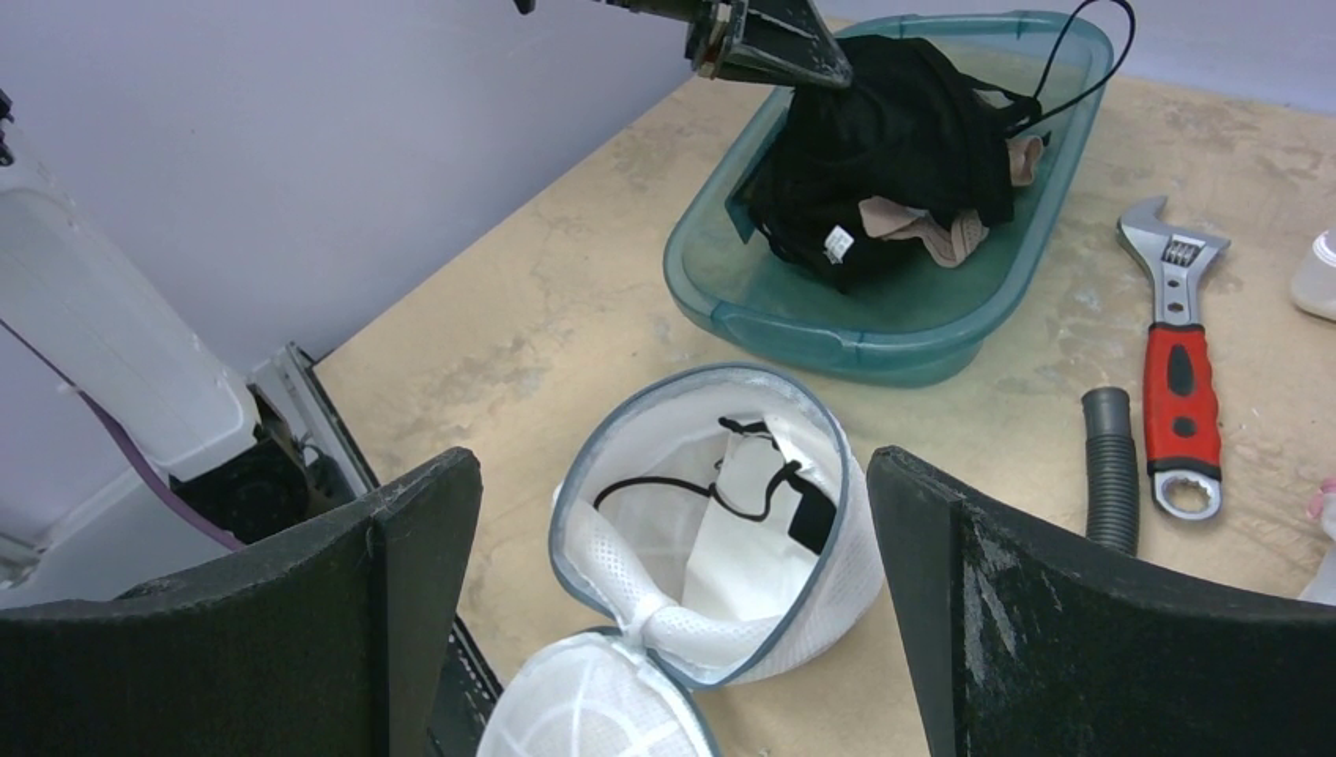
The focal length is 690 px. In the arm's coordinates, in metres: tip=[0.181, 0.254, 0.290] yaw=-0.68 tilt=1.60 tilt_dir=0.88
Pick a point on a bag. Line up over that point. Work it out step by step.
Bag: pixel (711, 543)
Spot straight below the gripper: (847, 751)
Gap right in the picture ≈ -0.063 m
Gap up in the picture ≈ 0.120 m
Picture right, in the arm's axes = (cos(yaw), sin(yaw)) = (cos(-0.68), sin(-0.68)) = (0.778, -0.629)
Picture up, in the arm's axes = (-sin(yaw), cos(yaw)) = (0.629, 0.778)
Move = gap right × picture right + gap up × picture up = -0.063 × (0.778, -0.629) + 0.120 × (0.629, 0.778) = (0.026, 0.133) m
Target = tip + move = (0.181, 0.254) + (0.026, 0.133) = (0.207, 0.387) m
Length of the move = √(0.026² + 0.133²) = 0.136 m
Already lined up (within 0.02 m)? 0.136 ≥ 0.02, so no
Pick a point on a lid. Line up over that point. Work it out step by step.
Lid: pixel (591, 702)
Spot straight below the gripper: (847, 751)
Gap right in the picture ≈ -0.127 m
Gap up in the picture ≈ 0.025 m
Picture right, in the arm's axes = (cos(yaw), sin(yaw)) = (cos(-0.68), sin(-0.68)) = (0.778, -0.629)
Picture up, in the arm's axes = (-sin(yaw), cos(yaw)) = (0.629, 0.778)
Move = gap right × picture right + gap up × picture up = -0.127 × (0.778, -0.629) + 0.025 × (0.629, 0.778) = (-0.083, 0.099) m
Target = tip + move = (0.181, 0.254) + (-0.083, 0.099) = (0.098, 0.353) m
Length of the move = √((-0.083)² + 0.099²) = 0.129 m
Already lined up (within 0.02 m)? 0.129 ≥ 0.02, so no
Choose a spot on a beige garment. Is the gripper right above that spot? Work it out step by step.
Beige garment: pixel (892, 221)
Spot straight below the gripper: (847, 751)
Gap right in the picture ≈ 0.089 m
Gap up in the picture ≈ 0.298 m
Picture right, in the arm's axes = (cos(yaw), sin(yaw)) = (cos(-0.68), sin(-0.68)) = (0.778, -0.629)
Picture up, in the arm's axes = (-sin(yaw), cos(yaw)) = (0.629, 0.778)
Move = gap right × picture right + gap up × picture up = 0.089 × (0.778, -0.629) + 0.298 × (0.629, 0.778) = (0.257, 0.176) m
Target = tip + move = (0.181, 0.254) + (0.257, 0.176) = (0.438, 0.430) m
Length of the move = √(0.257² + 0.176²) = 0.311 m
Lined up (within 0.02 m)? 0.311 ≥ 0.02, so no
